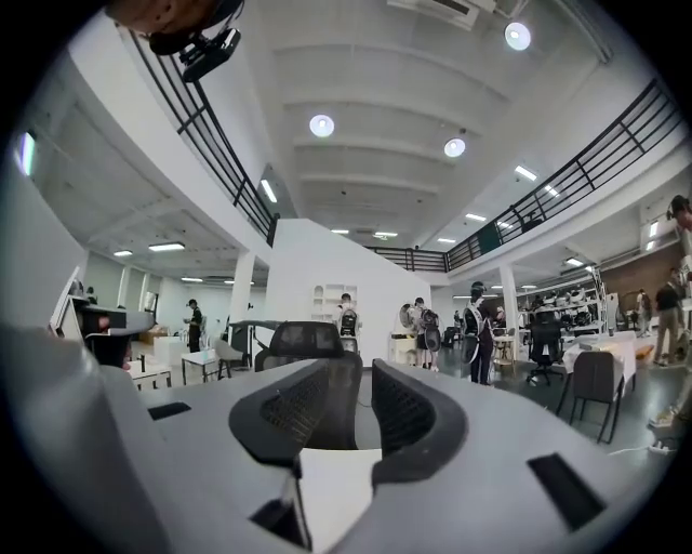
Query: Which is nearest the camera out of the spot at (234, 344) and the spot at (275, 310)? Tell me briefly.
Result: The spot at (234, 344) is closer.
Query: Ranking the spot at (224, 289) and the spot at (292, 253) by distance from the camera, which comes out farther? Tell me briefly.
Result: The spot at (224, 289) is more distant.
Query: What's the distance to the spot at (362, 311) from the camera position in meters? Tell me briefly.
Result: 3.60 meters from the camera.
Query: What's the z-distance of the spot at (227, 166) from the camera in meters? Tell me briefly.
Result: About 2.13 meters from the camera.
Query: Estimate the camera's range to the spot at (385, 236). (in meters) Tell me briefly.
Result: Its depth is about 9.10 meters.
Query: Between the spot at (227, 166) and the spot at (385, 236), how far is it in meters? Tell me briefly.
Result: Around 8.13 meters, point to point.
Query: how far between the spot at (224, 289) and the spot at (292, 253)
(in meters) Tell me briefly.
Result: Roughly 4.44 meters.
